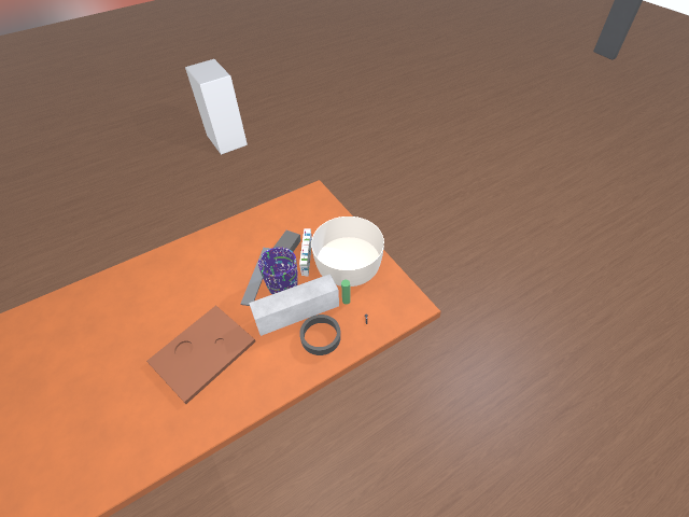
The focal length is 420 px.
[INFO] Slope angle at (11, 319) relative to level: 0 deg
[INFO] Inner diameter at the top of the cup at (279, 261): 81 millimeters
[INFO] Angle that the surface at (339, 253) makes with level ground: 0 deg
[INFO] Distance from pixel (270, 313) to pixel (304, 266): 172 millimeters
